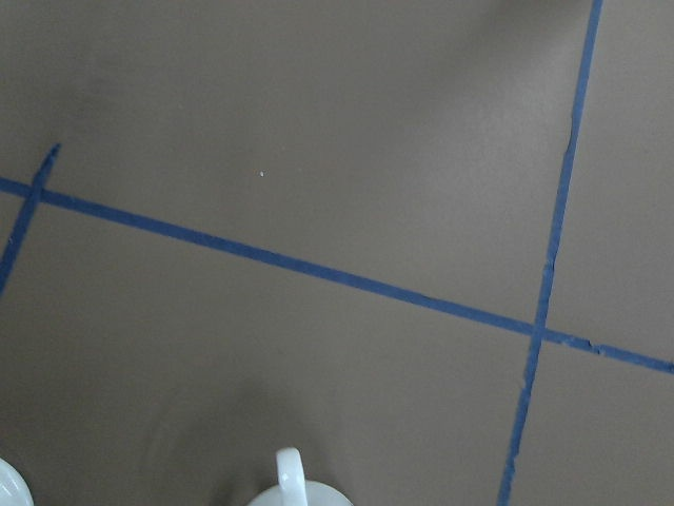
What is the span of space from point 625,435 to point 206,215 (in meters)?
0.38

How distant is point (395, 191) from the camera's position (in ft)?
1.30

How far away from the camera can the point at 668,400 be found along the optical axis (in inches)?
16.28

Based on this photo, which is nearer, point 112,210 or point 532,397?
point 112,210

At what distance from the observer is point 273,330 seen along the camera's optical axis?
36.6 centimetres

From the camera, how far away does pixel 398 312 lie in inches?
15.09

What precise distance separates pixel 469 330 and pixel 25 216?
1.121ft

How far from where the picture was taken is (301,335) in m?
0.37

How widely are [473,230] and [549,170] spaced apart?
9.0 cm

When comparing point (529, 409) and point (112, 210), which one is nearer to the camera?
point (112, 210)

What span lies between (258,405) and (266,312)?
68mm

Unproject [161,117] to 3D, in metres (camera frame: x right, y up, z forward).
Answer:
(-0.133, 0.105, 0.372)

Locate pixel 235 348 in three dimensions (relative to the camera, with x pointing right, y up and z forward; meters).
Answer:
(-0.075, -0.069, 0.360)

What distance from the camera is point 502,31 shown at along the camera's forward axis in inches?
16.96

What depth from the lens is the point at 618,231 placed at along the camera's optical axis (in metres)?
0.42

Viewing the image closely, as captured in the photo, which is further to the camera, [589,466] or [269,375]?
[589,466]

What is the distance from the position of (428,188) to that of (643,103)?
0.23 meters

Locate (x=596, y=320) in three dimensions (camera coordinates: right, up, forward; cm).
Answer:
(21.9, -5.6, 41.1)

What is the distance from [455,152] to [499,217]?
0.07 m

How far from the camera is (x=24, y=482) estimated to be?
1.068ft

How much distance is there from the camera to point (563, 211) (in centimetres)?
41.9
